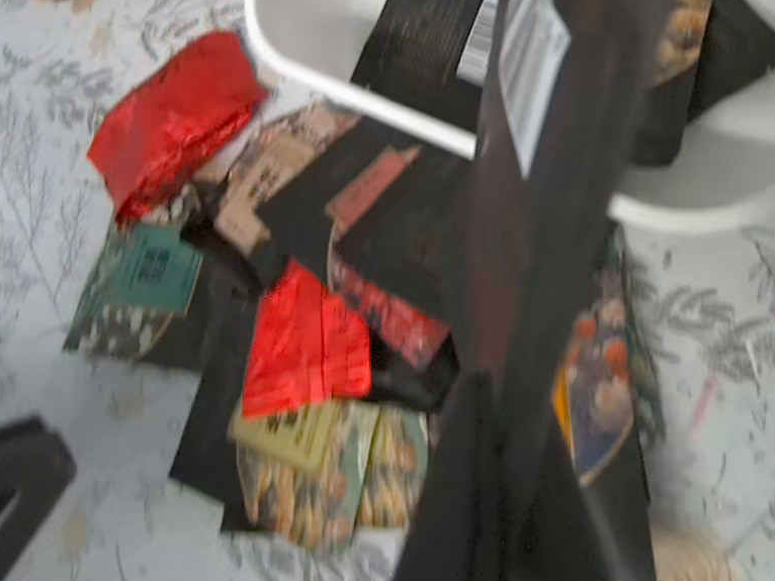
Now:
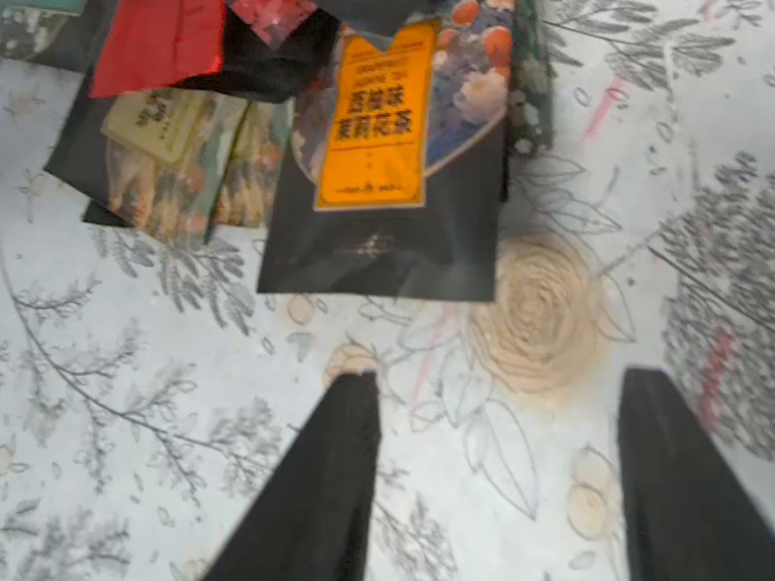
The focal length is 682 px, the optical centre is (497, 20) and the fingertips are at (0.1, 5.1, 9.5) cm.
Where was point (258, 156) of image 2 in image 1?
[394, 456]
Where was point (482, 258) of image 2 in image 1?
[641, 563]
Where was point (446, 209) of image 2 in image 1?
[602, 518]
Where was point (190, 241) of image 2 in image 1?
[334, 546]
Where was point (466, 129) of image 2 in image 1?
[606, 440]
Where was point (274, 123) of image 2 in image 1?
[407, 424]
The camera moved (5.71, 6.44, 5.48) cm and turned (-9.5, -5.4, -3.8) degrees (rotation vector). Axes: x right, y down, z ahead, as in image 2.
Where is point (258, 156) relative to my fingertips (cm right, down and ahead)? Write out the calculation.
Match in image 1: (394, 456)
Lens distortion: small
Without the rotation = (394, 456) rotated by (9.5, 5.4, 3.8) degrees = (443, 302)
Parallax in x = 443 − 258 = 185 px
Pixels from centre = 443 − 497 = -54 px
Depth = (focal length × move right − pixels from centre × move ahead) ÷ parallax = (682 × 5.71 − (-54) × 5.48) ÷ 185 = (3894.22 − (-295.92)) ÷ 185 = 4190.14 ÷ 185 = 22.6 cm
Right of the camera ≈ -7.9 cm
Down from the camera ≈ 4.2 cm
Offset = (right, down, depth) − fingertips = (-7.9, 4.2, 22.6) − (0.1, 5.1, 9.5) = (-8.0, -0.9, 13.1) cm
If I closed now, would that point be between the fingertips? no
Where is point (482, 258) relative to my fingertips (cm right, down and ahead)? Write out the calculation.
Match in image 1: (641, 563)
Lens distortion: small
Without the rotation = (641, 563) rotated by (9.5, 5.4, 3.8) degrees = (660, 416)
Parallax in x = 660 − 482 = 178 px
Pixels from centre = 660 − 497 = 163 px
Depth = (focal length × move right − pixels from centre × move ahead) ÷ parallax = (682 × 5.71 − 163 × 5.48) ÷ 178 = (3894.22 − 893.24) ÷ 178 = 3000.98 ÷ 178 = 16.9 cm
Right of the camera ≈ -0.4 cm
Down from the camera ≈ 5.5 cm
Offset = (right, down, depth) − fingertips = (-0.4, 5.5, 16.9) − (0.1, 5.1, 9.5) = (-0.5, 0.4, 7.4) cm
If I closed now, would that point be between the fingertips? no
